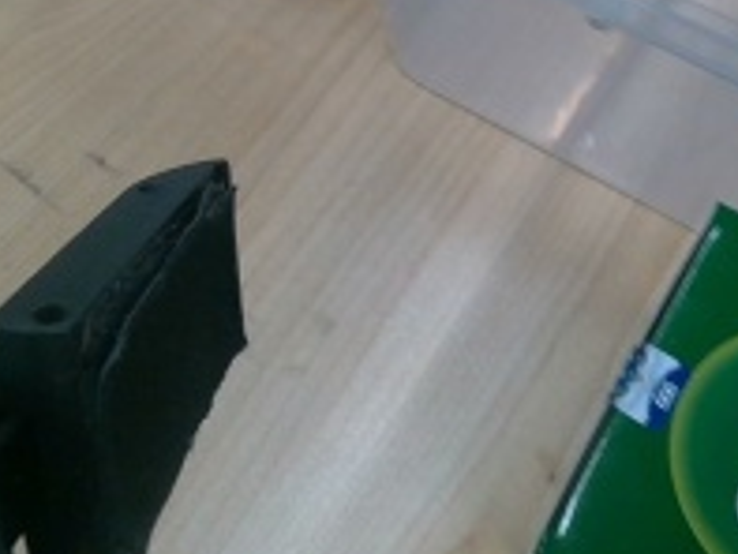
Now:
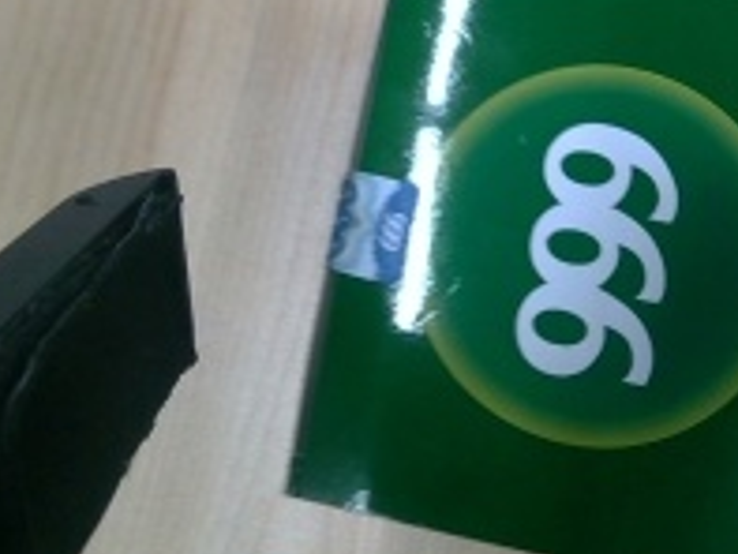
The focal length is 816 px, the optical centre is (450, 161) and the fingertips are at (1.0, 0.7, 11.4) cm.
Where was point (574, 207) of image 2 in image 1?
out of view
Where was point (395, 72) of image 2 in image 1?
[694, 287]
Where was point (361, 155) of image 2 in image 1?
[655, 334]
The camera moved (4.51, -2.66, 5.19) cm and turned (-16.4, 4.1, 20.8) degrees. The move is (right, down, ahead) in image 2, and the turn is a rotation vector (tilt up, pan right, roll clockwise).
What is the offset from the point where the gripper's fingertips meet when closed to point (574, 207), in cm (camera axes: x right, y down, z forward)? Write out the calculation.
In image 1: out of view, so can't triangulate
Depth by eye ≈ 11.6 cm
Right of the camera = (x - centre x) · depth / focal length = (574 - 450) · 11.6 / 816 = 1.8 cm
Down from the camera = (y - centre y) · depth / focal length = (207 - 161) · 11.6 / 816 = 0.7 cm
From the fingertips = (right, down, depth) - fingertips = (1.8, 0.7, 11.6) - (1.0, 0.7, 11.4) = (0.8, 0.0, 0.2) cm
Between the fingers? yes
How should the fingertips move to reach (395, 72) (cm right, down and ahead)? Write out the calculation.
In image 1: (694, 287)
Lens distortion: small
Without the rotation = (694, 287) rotated by (16.4, -4.1, -20.8) degrees = (621, -27)
Shift in x = 621 - 395 = 226 px
Pixels from centre = 621 - 450 = 171 px
Depth = (focal length · move right - pixels from centre · move ahead) / shift = (816 · 4.51 - 171 · 5.19) / 226 = (3680.16 - 887.49) / 226 = 2792.67 / 226 = 12.4 cm
Right of the camera = (x - centre x) · depth / focal length = (395 - 450) · 12.4 / 816 = -0.8 cm
Down from the camera = (y - centre y) · depth / focal length = (72 - 161) · 12.4 / 816 = -1.4 cm
From the fingertips = (right, down, depth) - fingertips = (-0.8, -1.4, 12.4) - (1.0, 0.7, 11.4) = (-1.8, -2.1, 1.0) cm
Between the fingers? no
